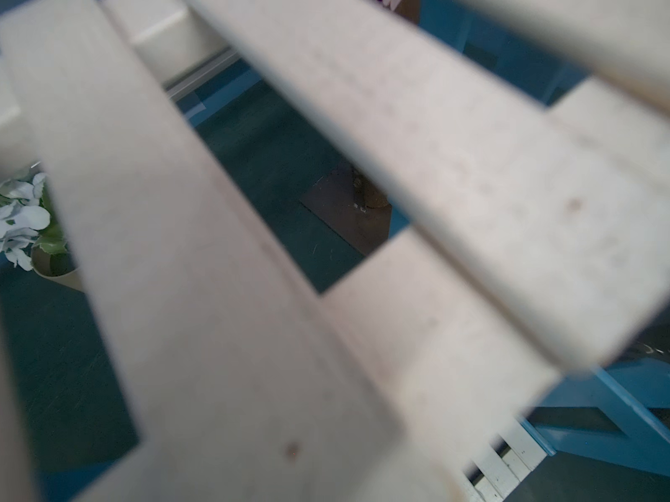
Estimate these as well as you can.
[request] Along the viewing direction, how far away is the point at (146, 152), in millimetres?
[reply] about 45 mm
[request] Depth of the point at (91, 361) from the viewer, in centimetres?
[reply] about 30.8 cm
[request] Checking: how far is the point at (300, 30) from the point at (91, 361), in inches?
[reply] about 15.8 in
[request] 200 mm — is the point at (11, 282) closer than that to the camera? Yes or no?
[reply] no
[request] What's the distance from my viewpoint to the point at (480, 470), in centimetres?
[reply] about 23.2 cm
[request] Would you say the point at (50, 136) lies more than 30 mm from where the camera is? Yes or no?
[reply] yes
